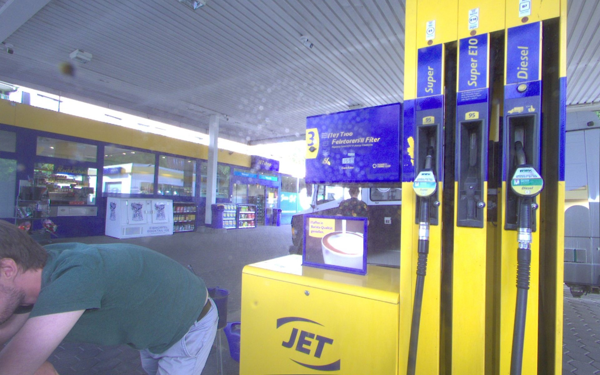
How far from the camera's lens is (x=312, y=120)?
4.76 feet

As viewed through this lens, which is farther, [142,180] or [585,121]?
[142,180]

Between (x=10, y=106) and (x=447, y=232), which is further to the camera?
(x=10, y=106)

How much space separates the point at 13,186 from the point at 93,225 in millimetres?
2188

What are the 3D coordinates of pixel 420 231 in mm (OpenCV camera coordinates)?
(1952, 593, 4997)

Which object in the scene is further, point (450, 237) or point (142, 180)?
point (142, 180)

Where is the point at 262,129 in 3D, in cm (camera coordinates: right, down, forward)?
(-183, -293, 1464)

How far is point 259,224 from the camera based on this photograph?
17.6 meters

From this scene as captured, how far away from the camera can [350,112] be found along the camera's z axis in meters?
1.37

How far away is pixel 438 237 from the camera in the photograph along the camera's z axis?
191 inches

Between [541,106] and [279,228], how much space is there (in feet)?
48.6

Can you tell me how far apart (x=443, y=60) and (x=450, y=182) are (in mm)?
530

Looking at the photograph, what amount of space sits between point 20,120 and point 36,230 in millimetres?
2870

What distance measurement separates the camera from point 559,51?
101 cm

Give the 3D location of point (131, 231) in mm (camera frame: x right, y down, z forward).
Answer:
(-5298, 1140, 9605)

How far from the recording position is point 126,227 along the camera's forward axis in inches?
373

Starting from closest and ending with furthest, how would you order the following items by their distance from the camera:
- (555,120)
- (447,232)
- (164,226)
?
(555,120) < (447,232) < (164,226)

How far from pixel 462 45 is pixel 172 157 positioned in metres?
13.1

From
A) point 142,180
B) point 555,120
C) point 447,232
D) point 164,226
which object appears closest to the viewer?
point 555,120

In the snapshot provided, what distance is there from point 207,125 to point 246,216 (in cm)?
451

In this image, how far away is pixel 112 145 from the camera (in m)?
9.98

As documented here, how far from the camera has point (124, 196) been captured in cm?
1038

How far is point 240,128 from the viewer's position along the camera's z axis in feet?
48.4
